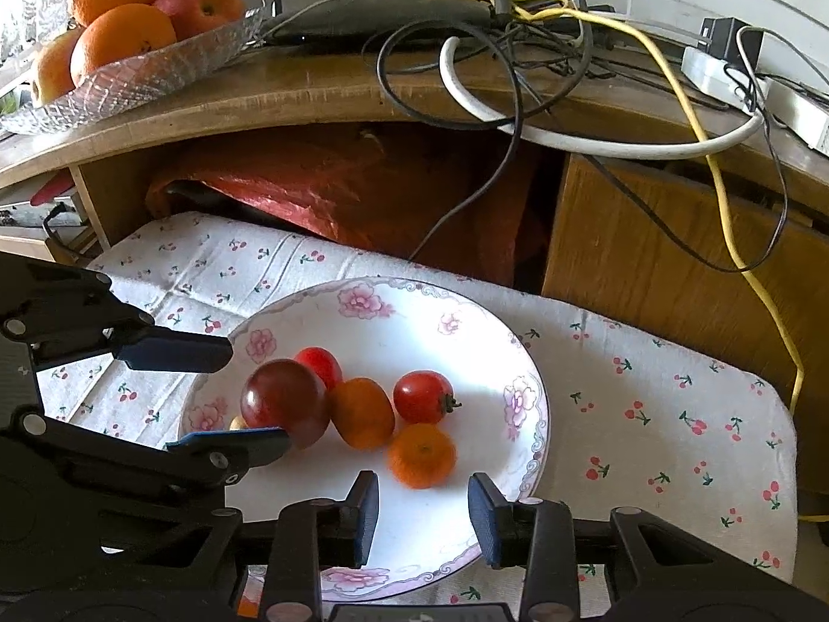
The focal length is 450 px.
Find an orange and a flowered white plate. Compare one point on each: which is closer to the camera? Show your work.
Orange: at (422, 456), depth ≈ 19.6 cm
Flowered white plate: at (385, 328), depth ≈ 26.5 cm
Depths: 19.6 < 26.5
Closer: orange
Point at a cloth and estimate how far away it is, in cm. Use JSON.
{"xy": [656, 427], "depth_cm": 22.5}
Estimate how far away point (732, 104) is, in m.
0.231
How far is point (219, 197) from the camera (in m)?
0.355
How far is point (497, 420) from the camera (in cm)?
22.2
